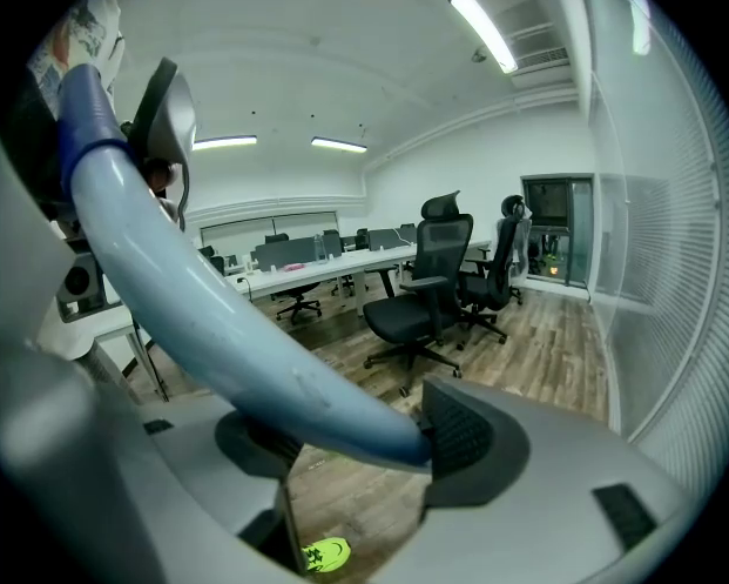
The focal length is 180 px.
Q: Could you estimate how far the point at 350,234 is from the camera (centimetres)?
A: Approximately 517.9 cm.
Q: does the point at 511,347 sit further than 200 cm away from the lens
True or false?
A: false
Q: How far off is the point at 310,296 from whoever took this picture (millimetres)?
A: About 3248 mm.
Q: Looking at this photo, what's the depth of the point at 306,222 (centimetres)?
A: The depth is 452.6 cm.
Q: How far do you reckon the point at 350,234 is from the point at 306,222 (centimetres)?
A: Around 132.9 cm.
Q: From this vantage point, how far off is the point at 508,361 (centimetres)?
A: Around 109.1 cm.
